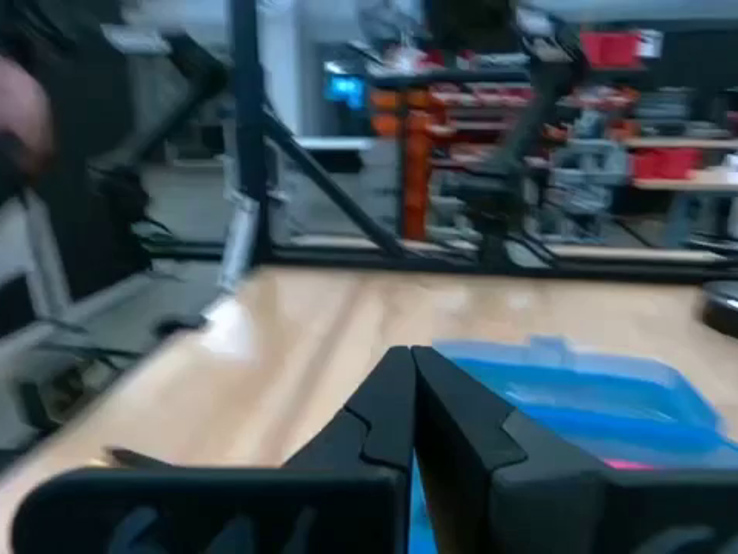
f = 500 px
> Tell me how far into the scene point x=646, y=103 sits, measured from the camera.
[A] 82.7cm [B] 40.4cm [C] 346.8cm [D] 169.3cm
C
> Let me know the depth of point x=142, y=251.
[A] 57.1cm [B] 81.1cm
B
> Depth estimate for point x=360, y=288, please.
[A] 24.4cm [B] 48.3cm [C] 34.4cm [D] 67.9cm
D
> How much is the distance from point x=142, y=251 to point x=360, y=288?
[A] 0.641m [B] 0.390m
B
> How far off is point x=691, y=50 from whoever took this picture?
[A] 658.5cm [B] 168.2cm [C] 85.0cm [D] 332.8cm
D
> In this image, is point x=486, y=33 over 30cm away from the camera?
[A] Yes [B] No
A
